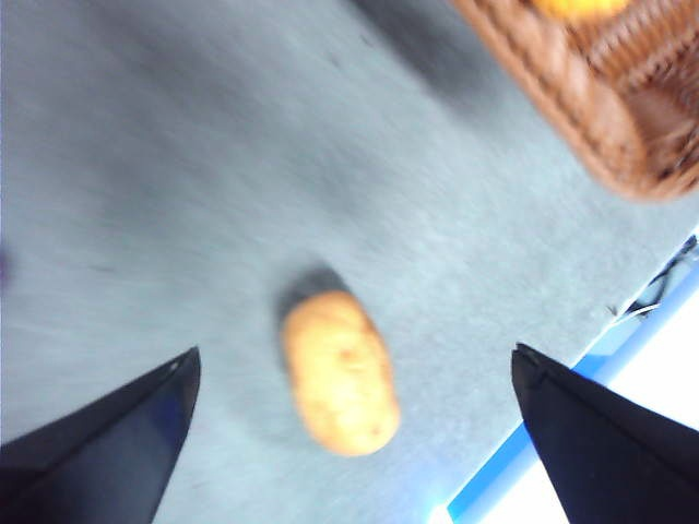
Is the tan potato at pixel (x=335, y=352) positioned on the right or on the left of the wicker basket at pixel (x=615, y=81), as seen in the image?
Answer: Left.
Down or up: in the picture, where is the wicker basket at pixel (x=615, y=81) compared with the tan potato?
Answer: Up.
